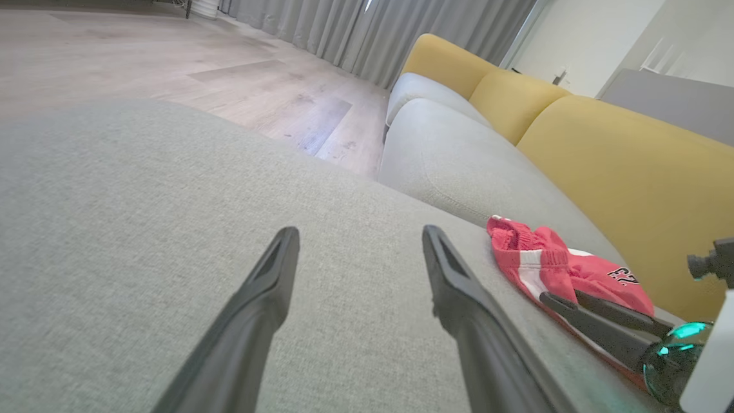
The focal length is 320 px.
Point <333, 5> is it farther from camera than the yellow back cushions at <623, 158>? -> Yes
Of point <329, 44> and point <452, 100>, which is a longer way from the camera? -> Point <329, 44>
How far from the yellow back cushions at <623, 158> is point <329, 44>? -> 3.05 m
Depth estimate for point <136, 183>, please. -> 0.23 m
